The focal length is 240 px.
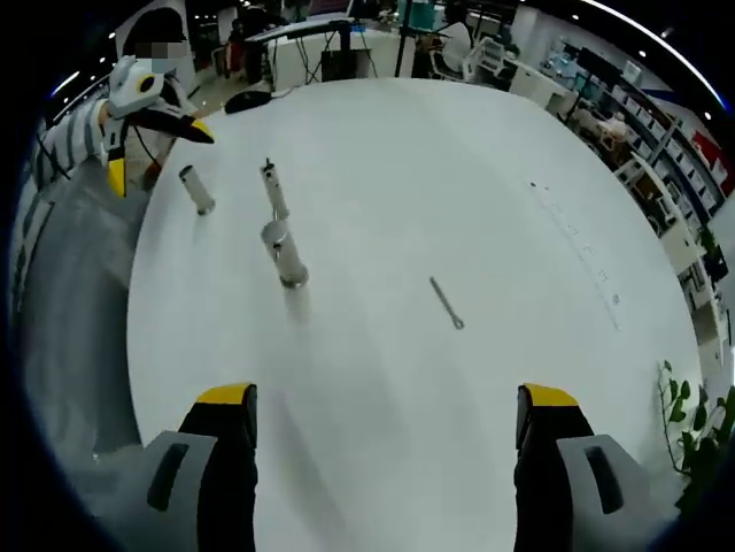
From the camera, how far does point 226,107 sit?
0.353 m

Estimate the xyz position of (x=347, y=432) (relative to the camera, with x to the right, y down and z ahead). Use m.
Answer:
(-0.023, 0.110, 0.152)

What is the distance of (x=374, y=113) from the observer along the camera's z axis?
0.360 metres

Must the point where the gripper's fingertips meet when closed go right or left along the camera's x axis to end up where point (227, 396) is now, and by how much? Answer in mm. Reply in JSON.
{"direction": "left", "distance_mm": 61}

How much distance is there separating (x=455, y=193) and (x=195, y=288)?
306 millimetres

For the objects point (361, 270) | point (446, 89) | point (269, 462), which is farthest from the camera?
point (446, 89)

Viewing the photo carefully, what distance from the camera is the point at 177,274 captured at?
0.637ft

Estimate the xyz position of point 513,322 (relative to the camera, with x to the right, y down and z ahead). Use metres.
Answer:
(0.126, 0.039, 0.203)

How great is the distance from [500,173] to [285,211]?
0.303 meters

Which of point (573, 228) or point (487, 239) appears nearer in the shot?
point (487, 239)

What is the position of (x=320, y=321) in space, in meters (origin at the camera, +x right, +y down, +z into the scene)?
(-0.047, 0.032, 0.190)

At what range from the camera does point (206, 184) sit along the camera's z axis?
0.838 feet

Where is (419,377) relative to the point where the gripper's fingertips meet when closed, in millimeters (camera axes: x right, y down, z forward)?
(27, 12, 51)

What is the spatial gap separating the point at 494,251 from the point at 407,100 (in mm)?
389

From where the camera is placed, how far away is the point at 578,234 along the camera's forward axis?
275 millimetres

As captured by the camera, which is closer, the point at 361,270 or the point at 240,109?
the point at 361,270

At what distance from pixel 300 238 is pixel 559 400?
231 millimetres

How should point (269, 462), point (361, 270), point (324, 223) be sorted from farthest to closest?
point (324, 223), point (361, 270), point (269, 462)

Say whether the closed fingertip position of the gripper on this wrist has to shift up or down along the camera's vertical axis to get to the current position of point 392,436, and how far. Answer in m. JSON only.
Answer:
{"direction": "down", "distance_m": 0.052}

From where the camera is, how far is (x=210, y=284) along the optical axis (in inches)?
7.62

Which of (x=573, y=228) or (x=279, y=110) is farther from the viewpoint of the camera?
(x=279, y=110)

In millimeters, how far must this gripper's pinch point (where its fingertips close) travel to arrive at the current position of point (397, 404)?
51

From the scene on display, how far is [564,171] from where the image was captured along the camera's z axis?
14.26 inches

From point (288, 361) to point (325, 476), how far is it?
0.313 feet

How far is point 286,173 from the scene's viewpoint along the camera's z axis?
268 millimetres

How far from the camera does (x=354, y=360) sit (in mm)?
178

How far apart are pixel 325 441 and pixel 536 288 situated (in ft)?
0.809
